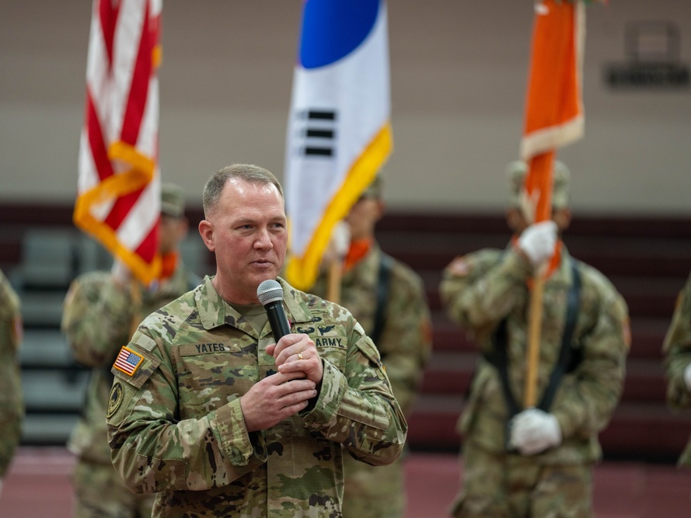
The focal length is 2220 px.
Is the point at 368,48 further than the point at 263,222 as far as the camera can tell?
Yes

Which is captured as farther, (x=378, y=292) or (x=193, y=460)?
(x=378, y=292)

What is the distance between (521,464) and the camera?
29.6 ft

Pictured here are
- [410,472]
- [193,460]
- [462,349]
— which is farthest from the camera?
[462,349]

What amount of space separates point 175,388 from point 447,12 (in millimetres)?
16097

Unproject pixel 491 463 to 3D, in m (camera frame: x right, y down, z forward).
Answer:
(0.60, 0.85, 9.19)

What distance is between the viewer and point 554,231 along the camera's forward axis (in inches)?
359

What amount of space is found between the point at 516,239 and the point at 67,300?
2.15m

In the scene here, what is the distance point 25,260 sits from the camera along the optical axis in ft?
63.7

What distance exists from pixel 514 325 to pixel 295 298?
14.5 feet

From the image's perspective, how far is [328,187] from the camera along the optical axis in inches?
362

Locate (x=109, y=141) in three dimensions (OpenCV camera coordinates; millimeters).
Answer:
(-1023, -508, 9620)

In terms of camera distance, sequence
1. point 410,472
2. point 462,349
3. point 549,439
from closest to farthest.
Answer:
1. point 549,439
2. point 410,472
3. point 462,349

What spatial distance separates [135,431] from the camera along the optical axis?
458cm

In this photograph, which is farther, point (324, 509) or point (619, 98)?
point (619, 98)

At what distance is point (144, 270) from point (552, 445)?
1.89 metres

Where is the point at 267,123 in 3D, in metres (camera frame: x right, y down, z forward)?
(-0.72, -1.26, 20.64)

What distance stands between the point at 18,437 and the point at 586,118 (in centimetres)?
1252

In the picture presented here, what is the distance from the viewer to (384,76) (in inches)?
382

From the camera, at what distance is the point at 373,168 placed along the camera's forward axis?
9.44 meters

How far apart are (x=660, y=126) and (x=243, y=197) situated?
636 inches

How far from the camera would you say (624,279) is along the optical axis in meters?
19.9

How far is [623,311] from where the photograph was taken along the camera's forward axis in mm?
9396
